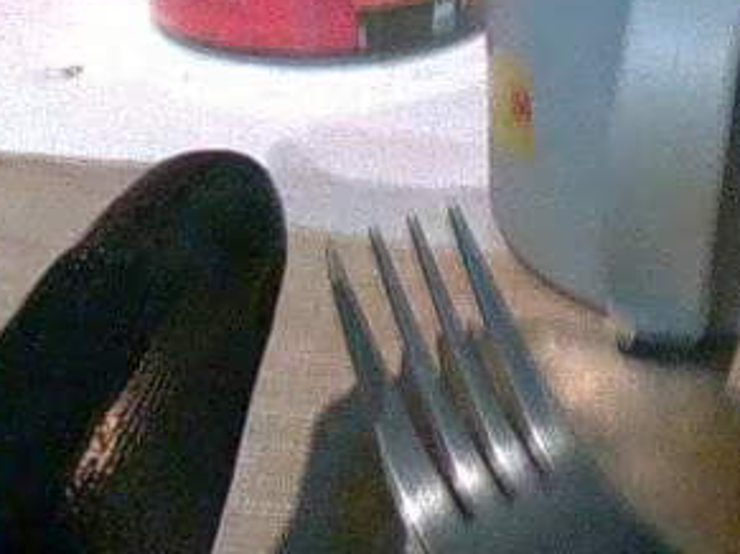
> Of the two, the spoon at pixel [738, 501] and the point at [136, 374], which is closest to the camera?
The point at [136, 374]
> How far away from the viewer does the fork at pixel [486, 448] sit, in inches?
5 inches
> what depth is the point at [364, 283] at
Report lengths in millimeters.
173 millimeters
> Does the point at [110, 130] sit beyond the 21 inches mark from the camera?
No
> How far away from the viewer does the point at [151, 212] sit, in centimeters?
9 centimeters
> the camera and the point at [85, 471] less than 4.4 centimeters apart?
No
